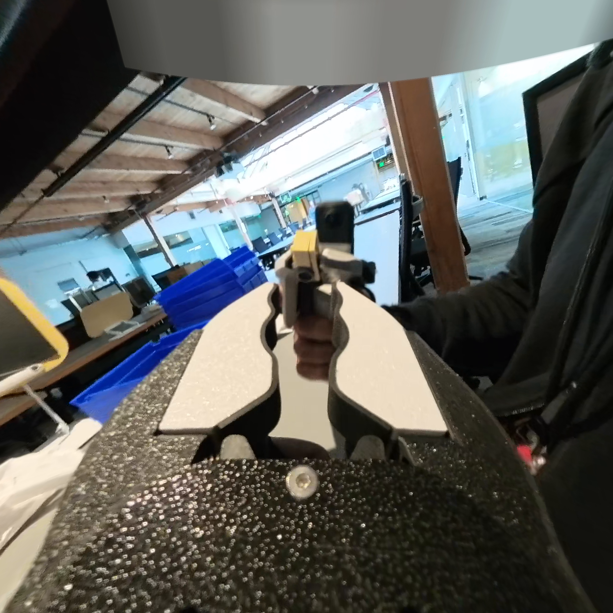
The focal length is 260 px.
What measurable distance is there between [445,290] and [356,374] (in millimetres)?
1774

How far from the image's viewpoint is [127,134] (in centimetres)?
405.7

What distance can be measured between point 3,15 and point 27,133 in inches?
48.01

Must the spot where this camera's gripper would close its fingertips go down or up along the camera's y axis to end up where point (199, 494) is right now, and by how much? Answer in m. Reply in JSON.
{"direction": "down", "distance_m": 0.045}

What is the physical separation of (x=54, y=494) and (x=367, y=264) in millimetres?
563

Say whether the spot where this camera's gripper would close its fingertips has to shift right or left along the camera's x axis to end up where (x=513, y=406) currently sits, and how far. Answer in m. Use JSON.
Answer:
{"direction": "right", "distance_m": 0.144}

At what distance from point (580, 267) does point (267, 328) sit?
0.628ft

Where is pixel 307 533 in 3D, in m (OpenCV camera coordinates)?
(0.000, 0.038, 0.043)

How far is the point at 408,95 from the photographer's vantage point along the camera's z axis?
50.53 inches

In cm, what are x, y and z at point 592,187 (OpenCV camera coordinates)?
(18.4, -7.6, 16.5)

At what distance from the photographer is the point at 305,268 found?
0.167 metres

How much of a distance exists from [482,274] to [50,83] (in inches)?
154.91

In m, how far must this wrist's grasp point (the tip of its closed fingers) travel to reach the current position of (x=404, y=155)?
1.661

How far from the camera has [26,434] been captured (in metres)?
1.385

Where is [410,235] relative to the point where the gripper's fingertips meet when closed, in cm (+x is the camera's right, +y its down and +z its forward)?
(33.9, -22.0, 69.6)

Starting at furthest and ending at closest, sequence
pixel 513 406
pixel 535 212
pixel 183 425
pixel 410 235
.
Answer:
1. pixel 410 235
2. pixel 535 212
3. pixel 513 406
4. pixel 183 425

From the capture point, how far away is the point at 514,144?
3.560 meters

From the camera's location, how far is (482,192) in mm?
4544

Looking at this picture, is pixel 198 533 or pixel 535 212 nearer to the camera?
pixel 198 533

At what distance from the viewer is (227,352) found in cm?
8.3

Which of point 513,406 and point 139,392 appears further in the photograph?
point 513,406

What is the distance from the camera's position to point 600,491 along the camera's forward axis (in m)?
0.128

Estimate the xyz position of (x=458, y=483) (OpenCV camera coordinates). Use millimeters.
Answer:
(31, 36, 52)

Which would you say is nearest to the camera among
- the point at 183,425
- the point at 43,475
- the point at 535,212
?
the point at 183,425

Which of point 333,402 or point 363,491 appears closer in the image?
point 363,491

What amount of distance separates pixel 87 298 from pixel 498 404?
3272 millimetres

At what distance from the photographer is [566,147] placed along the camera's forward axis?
211mm
